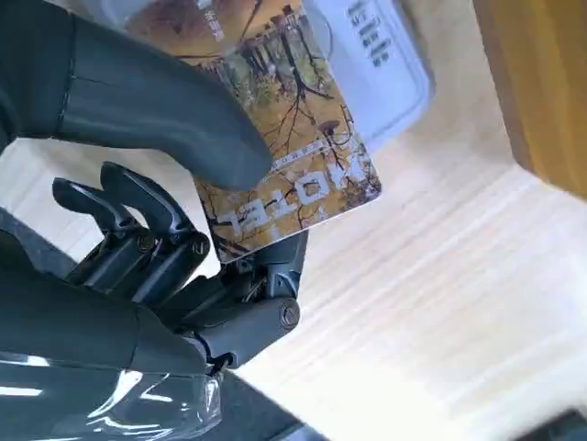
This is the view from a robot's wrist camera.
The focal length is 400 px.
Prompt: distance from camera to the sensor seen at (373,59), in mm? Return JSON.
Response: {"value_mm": 145}

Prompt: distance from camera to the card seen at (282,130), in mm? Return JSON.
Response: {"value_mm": 119}

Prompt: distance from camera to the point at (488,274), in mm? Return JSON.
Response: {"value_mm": 232}

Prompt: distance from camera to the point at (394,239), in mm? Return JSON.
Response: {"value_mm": 206}

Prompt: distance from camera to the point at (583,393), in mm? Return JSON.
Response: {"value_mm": 316}

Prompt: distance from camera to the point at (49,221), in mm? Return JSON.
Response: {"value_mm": 166}

